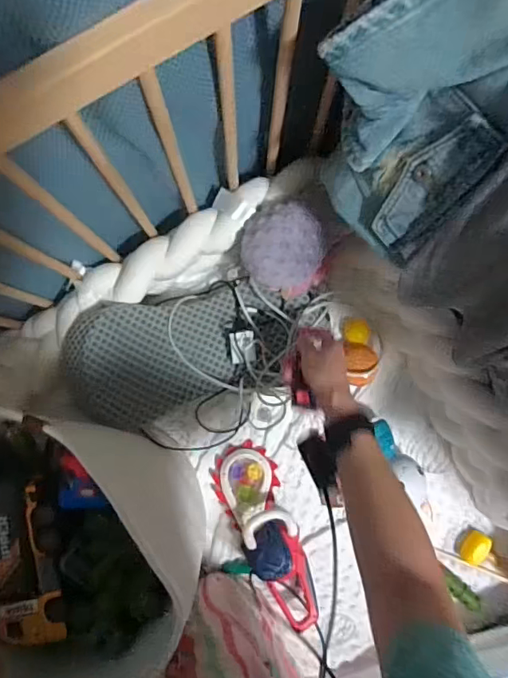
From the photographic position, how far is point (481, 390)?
67.7 cm

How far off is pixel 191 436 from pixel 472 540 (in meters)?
0.473

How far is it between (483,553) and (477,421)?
0.229m

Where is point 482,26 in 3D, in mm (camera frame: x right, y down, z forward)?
(155, -213, 355)

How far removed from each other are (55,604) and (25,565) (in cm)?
6.4

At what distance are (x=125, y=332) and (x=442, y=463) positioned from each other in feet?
1.755

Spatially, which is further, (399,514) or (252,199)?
(252,199)

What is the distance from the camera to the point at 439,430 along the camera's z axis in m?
0.779

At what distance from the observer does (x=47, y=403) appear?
725 millimetres

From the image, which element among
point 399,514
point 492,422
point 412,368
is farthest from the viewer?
point 412,368

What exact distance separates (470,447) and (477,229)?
1.332 ft

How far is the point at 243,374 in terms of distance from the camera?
72.7 cm

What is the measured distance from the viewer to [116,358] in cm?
68.5

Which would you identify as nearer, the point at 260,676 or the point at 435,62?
the point at 435,62

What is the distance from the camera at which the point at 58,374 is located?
72.8 centimetres

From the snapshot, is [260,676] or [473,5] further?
[260,676]

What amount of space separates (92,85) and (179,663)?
0.758 metres

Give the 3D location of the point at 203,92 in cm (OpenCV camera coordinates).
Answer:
(-5.1, -24.3, 48.8)

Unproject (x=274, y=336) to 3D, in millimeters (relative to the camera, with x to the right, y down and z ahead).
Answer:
(30, -2, 742)

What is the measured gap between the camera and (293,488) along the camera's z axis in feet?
2.621

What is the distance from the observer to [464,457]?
2.485ft

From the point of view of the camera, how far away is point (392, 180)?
493 mm

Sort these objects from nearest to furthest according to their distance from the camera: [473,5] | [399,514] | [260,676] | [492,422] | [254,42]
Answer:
1. [473,5]
2. [399,514]
3. [254,42]
4. [260,676]
5. [492,422]
